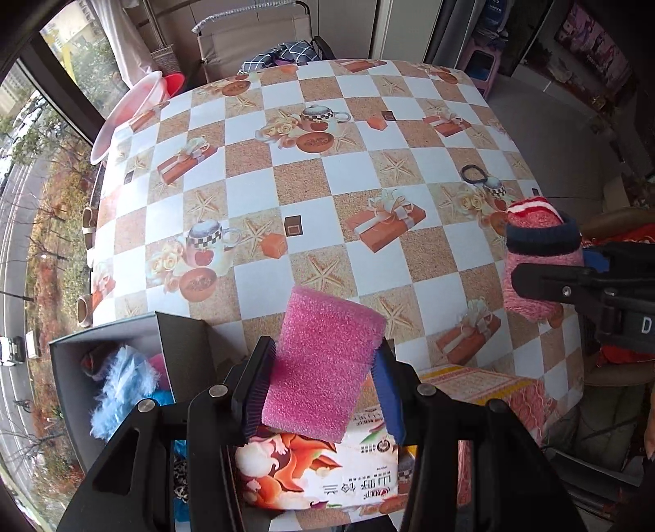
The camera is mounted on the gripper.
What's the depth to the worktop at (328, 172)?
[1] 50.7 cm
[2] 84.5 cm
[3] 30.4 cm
3
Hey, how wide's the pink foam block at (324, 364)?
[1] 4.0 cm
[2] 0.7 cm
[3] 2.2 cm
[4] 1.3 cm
1
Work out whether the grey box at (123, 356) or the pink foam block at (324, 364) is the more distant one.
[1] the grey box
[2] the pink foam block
1
